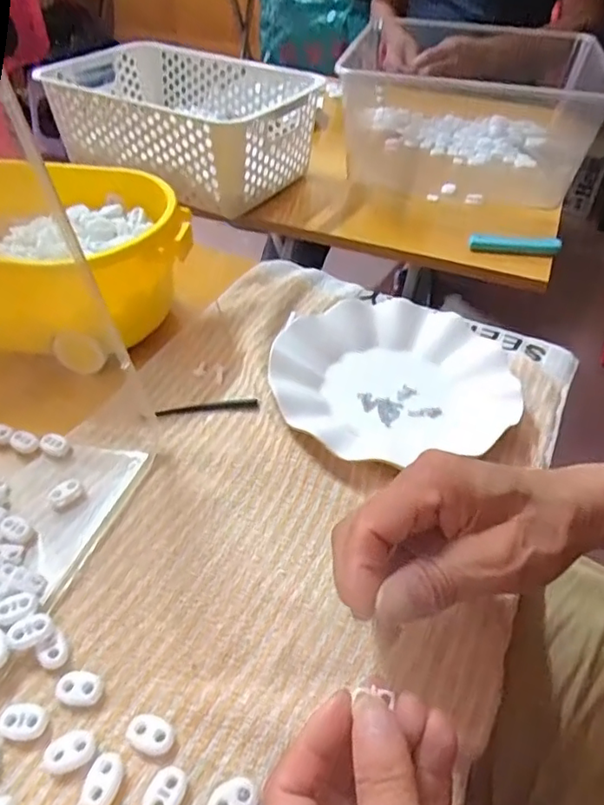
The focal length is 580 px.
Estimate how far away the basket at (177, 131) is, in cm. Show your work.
Edge pixels: (33, 78), (313, 133)
Real size ~ 35.6 cm
Apparent size = sqrt((313 - 33)**2 + (133 - 78)**2) = 285 px
Distance = focal length * real size / apparent size = 580 * 35.6 / 285 = 72.4 cm
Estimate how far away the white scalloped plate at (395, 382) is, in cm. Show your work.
Edge pixels: (267, 379), (519, 381)
Real size ~ 20.2 cm
Apparent size = sqrt((519 - 267)**2 + (381 - 379)**2) = 252 px
Distance = focal length * real size / apparent size = 580 * 20.2 / 252 = 46.5 cm
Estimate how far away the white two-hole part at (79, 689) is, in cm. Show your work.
Edge pixels: (54, 689), (103, 689)
Real size ~ 2.5 cm
Apparent size = 103 - 54 = 49 px
Distance = focal length * real size / apparent size = 580 * 2.5 / 49 = 29.6 cm
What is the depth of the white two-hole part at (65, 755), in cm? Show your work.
Edge pixels: (42, 767), (95, 739)
Real size ~ 2.8 cm
Apparent size = sqrt((95 - 42)**2 + (767 - 739)**2) = 60 px
Distance = focal length * real size / apparent size = 580 * 2.8 / 60 = 27.1 cm
